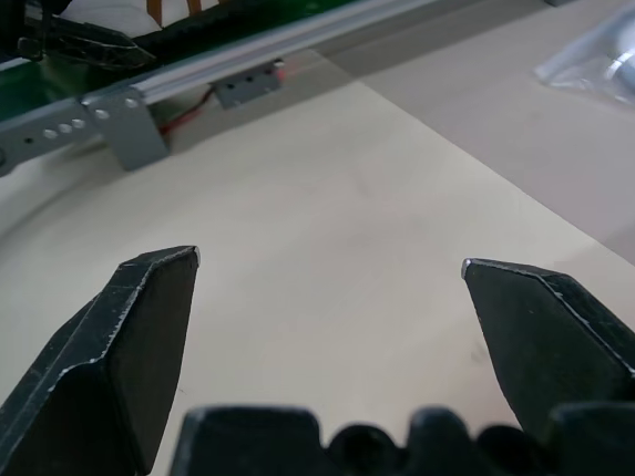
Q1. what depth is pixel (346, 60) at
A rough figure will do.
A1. 426 millimeters

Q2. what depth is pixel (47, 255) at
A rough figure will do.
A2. 314 millimeters

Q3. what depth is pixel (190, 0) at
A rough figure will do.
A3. 314 millimeters

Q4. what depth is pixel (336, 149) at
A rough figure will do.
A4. 346 millimeters

